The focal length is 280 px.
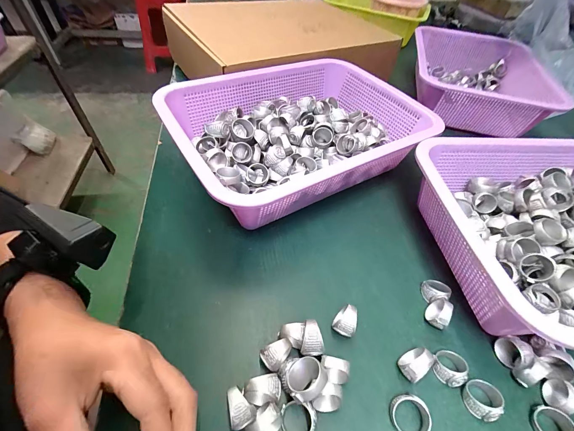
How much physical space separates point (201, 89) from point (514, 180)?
0.41m

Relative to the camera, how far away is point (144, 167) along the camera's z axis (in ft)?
4.66

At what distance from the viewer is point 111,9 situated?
186.2 cm

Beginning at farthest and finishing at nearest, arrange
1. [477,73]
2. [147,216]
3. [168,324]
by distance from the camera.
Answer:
[477,73]
[147,216]
[168,324]

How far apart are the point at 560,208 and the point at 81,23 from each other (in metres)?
2.66

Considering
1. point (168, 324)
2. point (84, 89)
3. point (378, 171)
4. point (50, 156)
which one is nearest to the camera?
point (168, 324)

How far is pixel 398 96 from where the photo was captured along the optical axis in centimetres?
38.5

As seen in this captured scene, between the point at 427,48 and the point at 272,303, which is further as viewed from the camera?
the point at 427,48

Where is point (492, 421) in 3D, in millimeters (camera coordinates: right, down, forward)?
(153, 153, 206)

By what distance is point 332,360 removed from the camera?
0.685 feet

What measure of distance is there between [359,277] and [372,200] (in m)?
0.12

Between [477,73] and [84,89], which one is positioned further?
[84,89]

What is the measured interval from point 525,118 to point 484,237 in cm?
27.0

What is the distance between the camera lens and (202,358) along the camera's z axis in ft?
0.73

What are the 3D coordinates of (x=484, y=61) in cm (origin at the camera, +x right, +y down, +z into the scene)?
(42.4, -33.0, 59.1)

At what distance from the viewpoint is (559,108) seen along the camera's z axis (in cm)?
40.9

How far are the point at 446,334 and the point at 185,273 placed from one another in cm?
25.0

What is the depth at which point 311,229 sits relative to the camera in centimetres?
31.5

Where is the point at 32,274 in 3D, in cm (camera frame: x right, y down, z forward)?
(-17.6, 4.1, 19.1)

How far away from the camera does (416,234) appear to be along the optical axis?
322mm

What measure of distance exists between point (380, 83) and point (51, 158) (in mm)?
1241

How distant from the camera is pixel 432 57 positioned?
0.62 meters

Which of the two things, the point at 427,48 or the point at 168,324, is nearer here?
the point at 168,324
